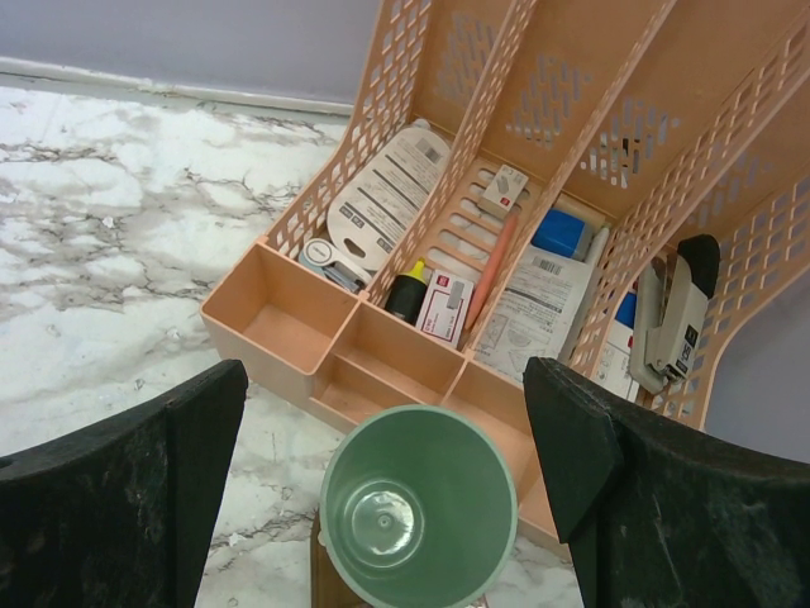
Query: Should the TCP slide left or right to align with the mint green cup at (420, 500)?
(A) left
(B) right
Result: B
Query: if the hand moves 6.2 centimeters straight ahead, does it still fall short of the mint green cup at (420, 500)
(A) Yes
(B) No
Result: B
